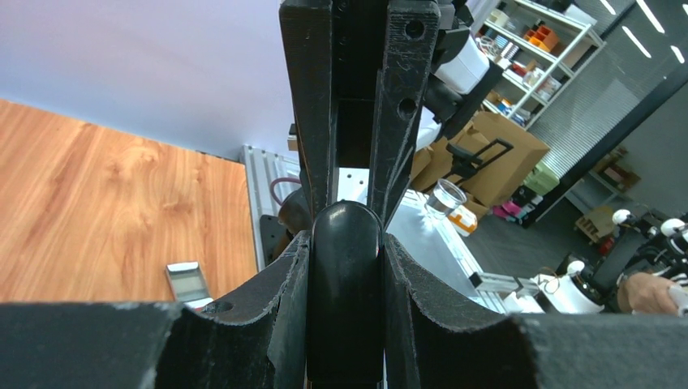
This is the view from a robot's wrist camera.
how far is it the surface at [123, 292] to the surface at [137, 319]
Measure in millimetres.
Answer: 433 millimetres
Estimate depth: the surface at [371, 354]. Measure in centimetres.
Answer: 10.8 centimetres
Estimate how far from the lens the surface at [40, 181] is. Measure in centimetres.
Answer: 43.1 centimetres
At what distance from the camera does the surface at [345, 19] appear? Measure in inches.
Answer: 6.1 inches
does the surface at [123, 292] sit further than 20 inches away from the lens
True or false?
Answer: False
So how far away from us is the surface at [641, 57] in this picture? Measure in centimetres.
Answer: 347.2 centimetres
